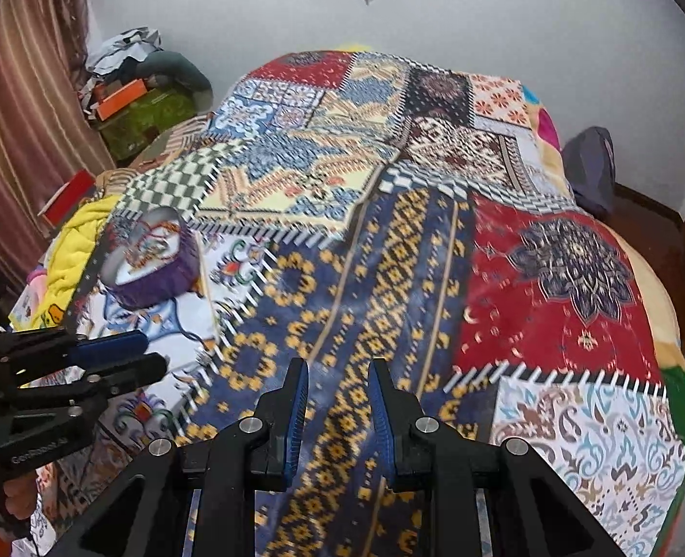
The picture puts pixel 513,124 at a depth of 0.479 meters.
The camera depth at the bed at 561,285 is 0.155 meters.
The segment joining pixel 346,526 and pixel 420,151 has a length of 0.493 meters.
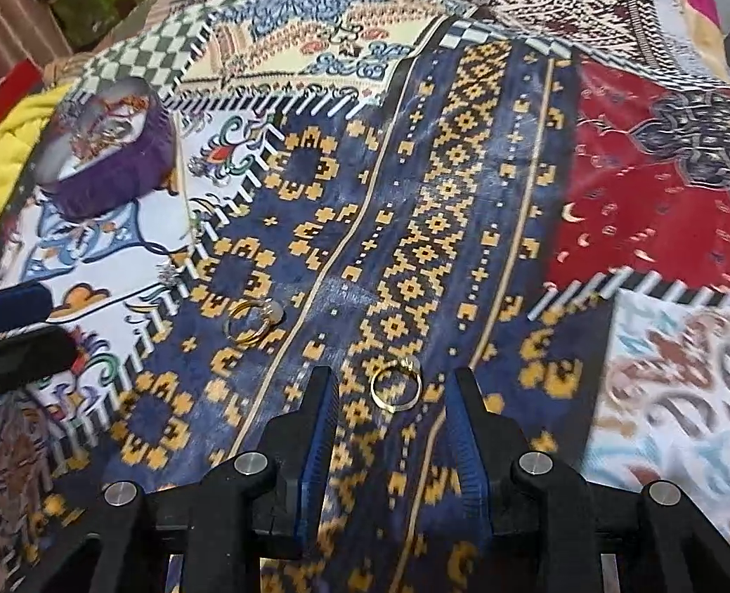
The picture puts the patchwork bedspread at 717,204 at a depth of 0.121 meters.
The camera depth at pixel 365,18 is 0.241 meters.
The segment joining the patchwork bedspread at 717,204 and pixel 654,270 has a length of 0.047 meters.
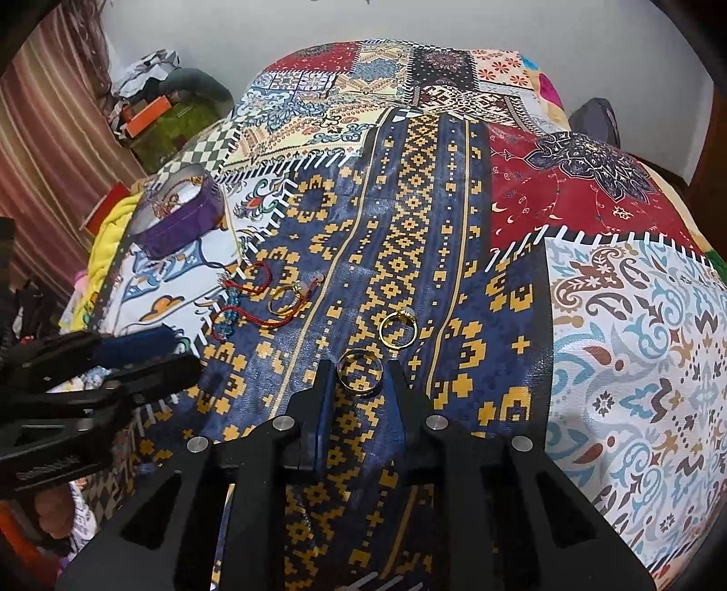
The picture puts the pale stone at 409,311 at a depth of 0.141 meters.
The camera depth at pixel 191,259 is 0.196 meters.
The segment joining the pale stone at 409,311 and pixel 455,98 has a length of 0.490 meters.
